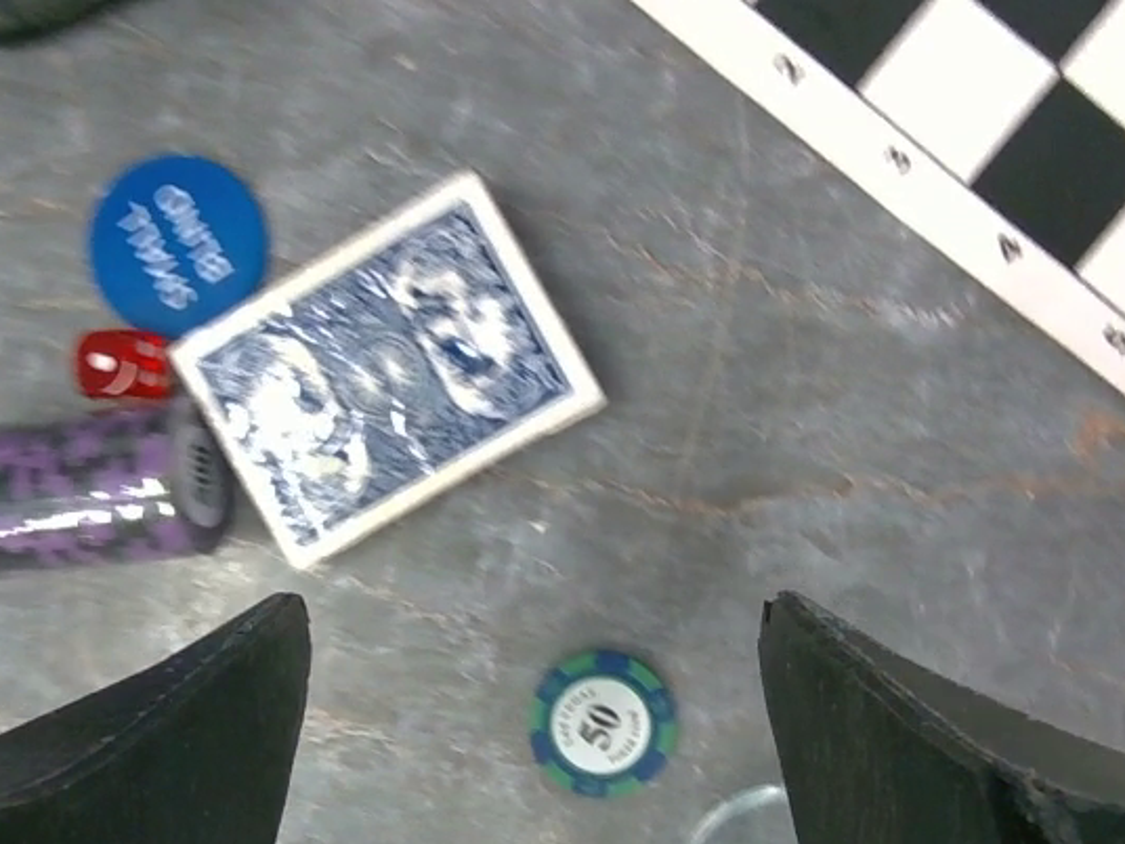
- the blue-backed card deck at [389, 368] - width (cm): 8.9
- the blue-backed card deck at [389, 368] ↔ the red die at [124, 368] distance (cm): 6.9
